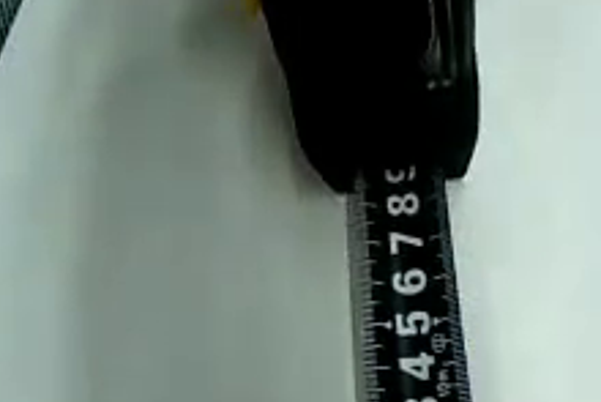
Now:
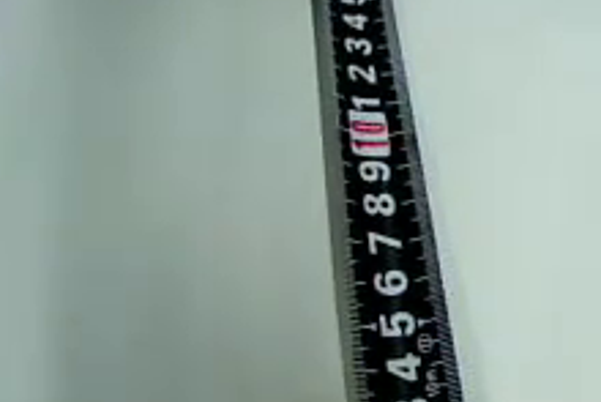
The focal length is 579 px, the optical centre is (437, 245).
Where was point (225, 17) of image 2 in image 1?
[240, 348]
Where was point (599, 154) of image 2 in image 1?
out of view
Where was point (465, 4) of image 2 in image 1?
[554, 380]
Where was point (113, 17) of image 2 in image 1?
[99, 297]
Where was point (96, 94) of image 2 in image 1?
out of view
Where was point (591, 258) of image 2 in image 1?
out of view
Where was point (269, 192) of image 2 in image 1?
out of view
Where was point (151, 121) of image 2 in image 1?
out of view
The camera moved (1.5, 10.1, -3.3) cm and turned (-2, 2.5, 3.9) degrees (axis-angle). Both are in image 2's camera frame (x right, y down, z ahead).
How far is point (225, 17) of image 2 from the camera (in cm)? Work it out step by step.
Same point in image 1: (240, 348)
Lens distortion: too large to triangulate
Depth ≈ 17.2 cm
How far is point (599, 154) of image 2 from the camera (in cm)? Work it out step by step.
Same point in image 1: out of view, so can't triangulate
Depth ≈ 15.1 cm
